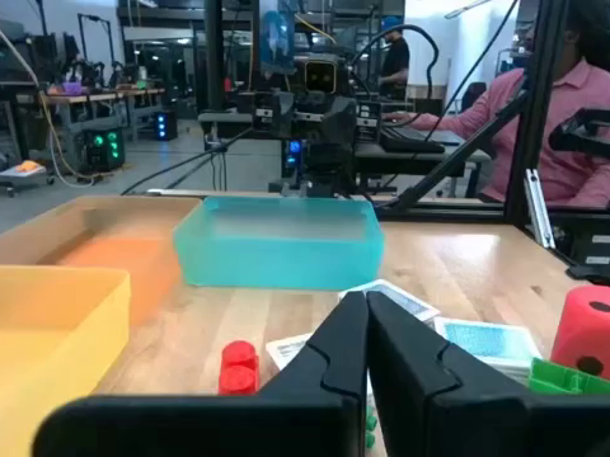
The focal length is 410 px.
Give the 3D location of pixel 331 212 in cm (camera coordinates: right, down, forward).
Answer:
(4.5, -2.7, 70.6)

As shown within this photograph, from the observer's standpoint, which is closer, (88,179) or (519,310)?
(519,310)

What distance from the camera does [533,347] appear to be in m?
0.358

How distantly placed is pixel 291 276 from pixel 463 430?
19.02 inches

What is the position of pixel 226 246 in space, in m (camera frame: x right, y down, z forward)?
(-0.097, 0.023, 0.522)

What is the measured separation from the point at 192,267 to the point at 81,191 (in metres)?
3.625

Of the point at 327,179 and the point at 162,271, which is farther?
the point at 327,179

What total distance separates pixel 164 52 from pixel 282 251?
4.903m

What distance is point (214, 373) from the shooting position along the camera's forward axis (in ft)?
1.161

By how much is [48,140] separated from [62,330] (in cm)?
417.6

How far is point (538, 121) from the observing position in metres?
0.672

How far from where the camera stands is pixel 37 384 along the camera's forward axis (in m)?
0.258

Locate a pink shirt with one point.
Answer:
[562,114]

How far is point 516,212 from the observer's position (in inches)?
28.56

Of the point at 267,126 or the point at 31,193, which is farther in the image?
the point at 31,193

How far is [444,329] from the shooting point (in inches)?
15.25

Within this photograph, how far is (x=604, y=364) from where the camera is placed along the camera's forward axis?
29.6 cm

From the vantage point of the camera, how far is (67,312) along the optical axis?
1.321 feet
